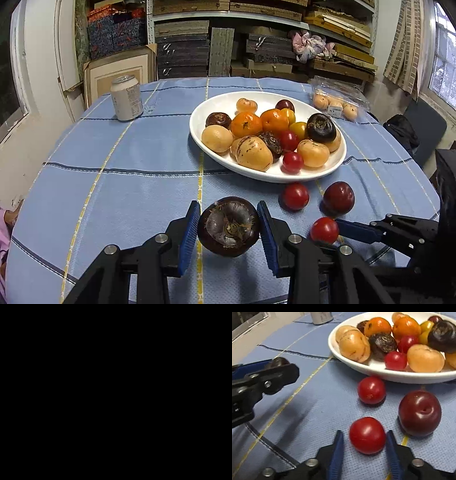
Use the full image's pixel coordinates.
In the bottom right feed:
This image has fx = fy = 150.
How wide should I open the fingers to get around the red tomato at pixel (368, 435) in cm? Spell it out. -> Three centimetres.
